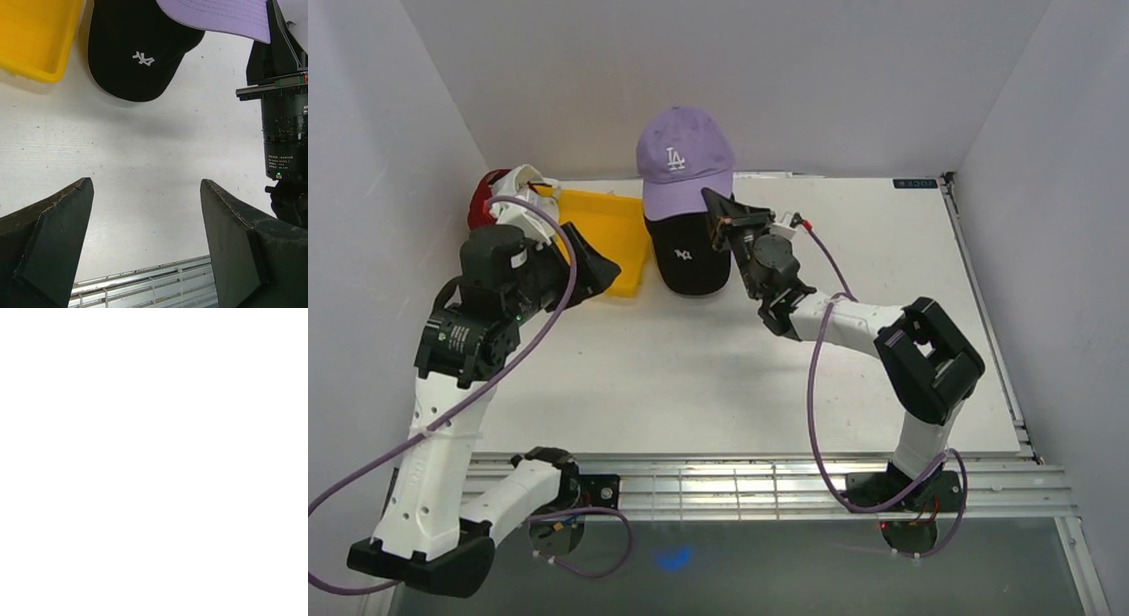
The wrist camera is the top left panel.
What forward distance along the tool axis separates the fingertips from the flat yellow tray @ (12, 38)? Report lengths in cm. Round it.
32cm

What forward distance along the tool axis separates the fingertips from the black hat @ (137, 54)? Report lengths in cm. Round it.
28cm

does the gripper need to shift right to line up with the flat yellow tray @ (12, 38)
nope

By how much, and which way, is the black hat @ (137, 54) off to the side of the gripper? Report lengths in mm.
left: 23mm

